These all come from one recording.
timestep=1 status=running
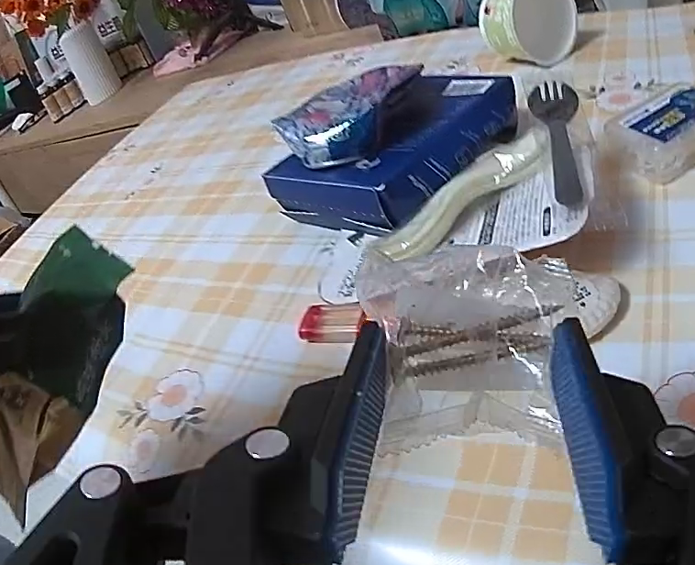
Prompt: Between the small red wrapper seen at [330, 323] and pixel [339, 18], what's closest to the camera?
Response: small red wrapper seen at [330, 323]

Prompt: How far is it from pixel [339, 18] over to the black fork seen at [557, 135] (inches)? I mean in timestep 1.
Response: 27.7

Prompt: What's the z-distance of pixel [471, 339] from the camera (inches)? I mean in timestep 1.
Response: 4.9

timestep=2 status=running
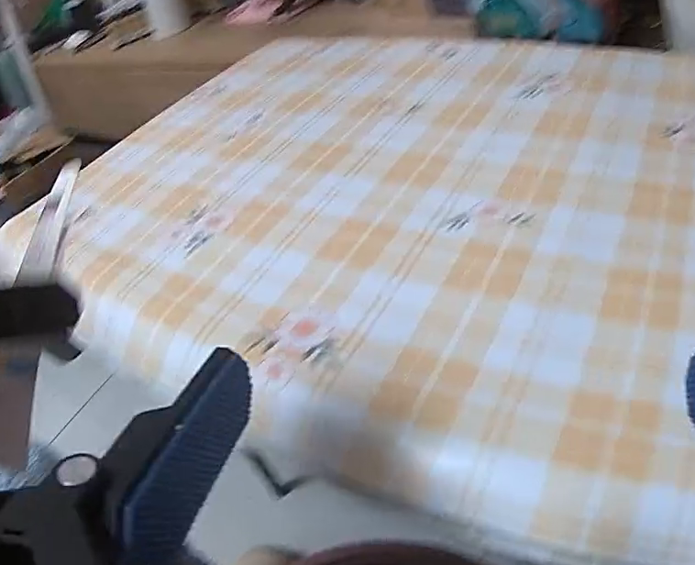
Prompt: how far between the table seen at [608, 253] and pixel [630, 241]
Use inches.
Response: 0.8

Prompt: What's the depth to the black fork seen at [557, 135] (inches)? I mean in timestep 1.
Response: 10.7

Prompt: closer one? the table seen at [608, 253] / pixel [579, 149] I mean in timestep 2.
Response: table seen at [608, 253]

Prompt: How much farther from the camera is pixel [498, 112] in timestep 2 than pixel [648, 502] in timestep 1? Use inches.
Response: 18.3

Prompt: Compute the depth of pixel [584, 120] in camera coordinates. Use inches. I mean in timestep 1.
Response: 11.0

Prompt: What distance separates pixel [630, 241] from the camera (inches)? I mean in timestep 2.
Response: 14.1

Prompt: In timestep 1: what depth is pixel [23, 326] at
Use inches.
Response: 6.9

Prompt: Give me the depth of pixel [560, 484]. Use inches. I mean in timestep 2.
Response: 9.9

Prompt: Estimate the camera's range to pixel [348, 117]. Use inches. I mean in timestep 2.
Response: 23.4

